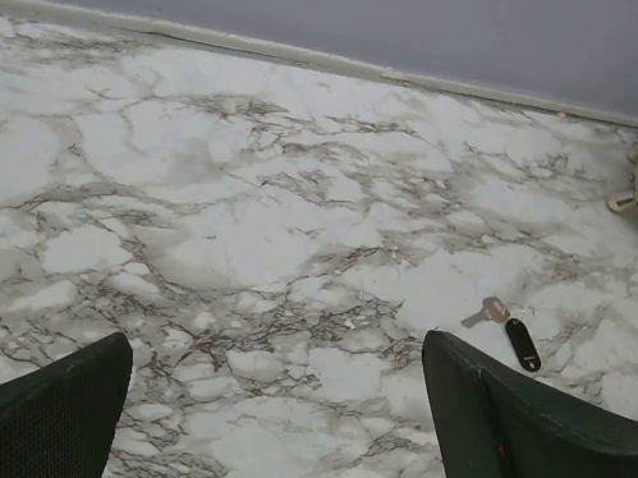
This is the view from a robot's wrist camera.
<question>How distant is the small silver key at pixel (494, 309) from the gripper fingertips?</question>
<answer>Approximately 34.0 centimetres</answer>
